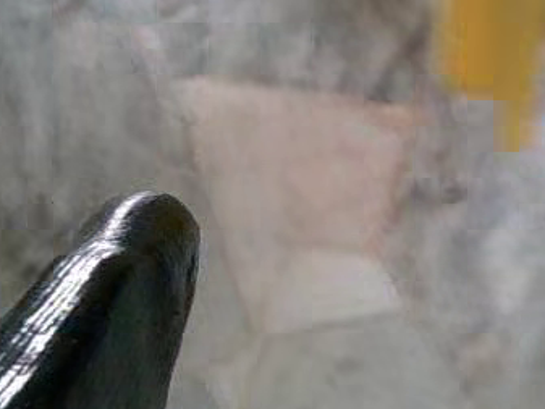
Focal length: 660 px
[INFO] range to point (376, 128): 80.1 centimeters
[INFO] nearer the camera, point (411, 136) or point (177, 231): point (177, 231)
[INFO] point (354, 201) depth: 77.0 centimeters
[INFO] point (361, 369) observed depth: 69.3 centimeters
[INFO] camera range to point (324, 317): 72.5 centimeters
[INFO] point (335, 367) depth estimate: 70.1 centimeters
